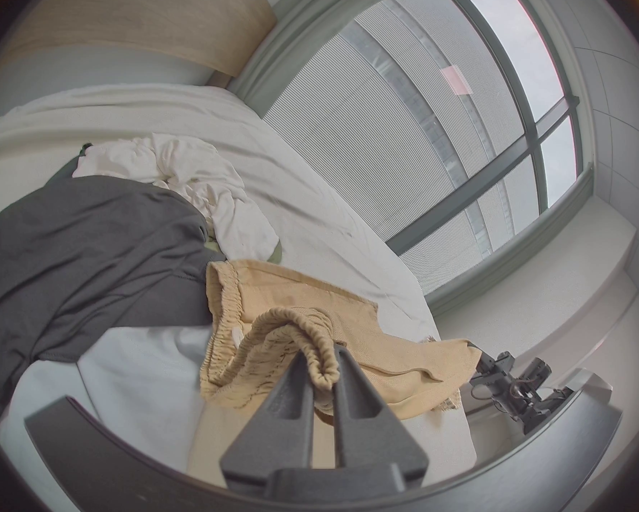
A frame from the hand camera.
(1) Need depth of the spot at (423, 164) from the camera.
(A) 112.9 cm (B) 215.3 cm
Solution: A
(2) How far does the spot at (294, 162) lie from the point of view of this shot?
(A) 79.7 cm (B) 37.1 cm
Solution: A
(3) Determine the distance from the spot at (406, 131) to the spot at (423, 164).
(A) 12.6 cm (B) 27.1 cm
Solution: B
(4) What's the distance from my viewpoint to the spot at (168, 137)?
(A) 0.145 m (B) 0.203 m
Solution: B
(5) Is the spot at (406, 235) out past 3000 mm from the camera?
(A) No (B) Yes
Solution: A
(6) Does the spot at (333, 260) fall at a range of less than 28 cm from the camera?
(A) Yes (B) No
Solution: B
